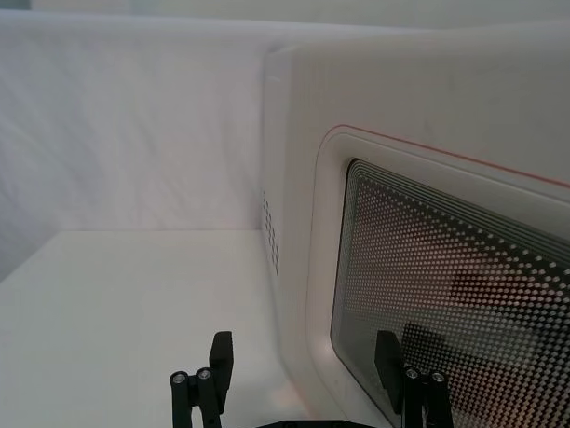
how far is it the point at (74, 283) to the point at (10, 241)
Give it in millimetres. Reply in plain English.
I get 215mm.
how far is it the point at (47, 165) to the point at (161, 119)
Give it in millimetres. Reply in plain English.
I get 173mm.
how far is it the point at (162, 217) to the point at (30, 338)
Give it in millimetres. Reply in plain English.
I get 254mm.
